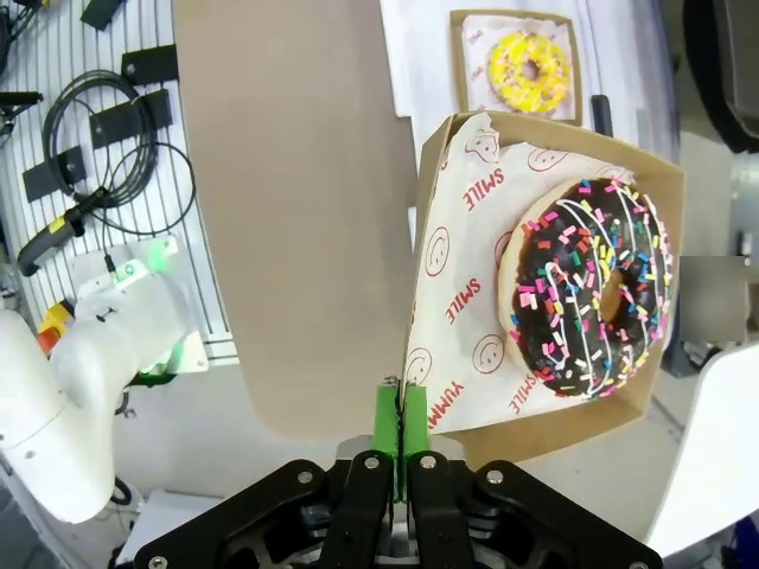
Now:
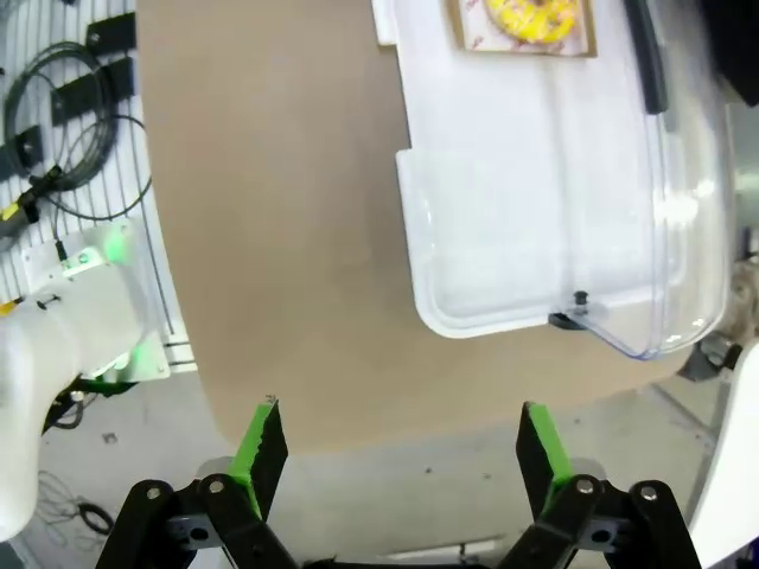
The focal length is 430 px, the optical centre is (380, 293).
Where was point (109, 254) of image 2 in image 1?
[153, 265]
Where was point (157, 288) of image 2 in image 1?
[196, 295]
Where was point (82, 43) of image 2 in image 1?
[117, 72]
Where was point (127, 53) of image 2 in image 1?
[163, 85]
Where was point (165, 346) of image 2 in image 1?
[204, 344]
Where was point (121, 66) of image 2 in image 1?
[158, 97]
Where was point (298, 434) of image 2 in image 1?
[321, 422]
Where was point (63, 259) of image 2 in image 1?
[111, 270]
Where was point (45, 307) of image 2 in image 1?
[104, 320]
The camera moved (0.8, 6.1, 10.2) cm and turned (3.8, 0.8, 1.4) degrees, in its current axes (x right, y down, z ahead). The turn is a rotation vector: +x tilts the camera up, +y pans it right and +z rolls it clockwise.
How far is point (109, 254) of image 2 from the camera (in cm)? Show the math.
Match in image 1: (153, 265)
Lens distortion: too large to triangulate
Estimated depth: about 52.3 cm
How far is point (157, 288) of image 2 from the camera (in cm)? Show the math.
Match in image 1: (196, 295)
Lens distortion: too large to triangulate
Estimated depth: about 55.4 cm
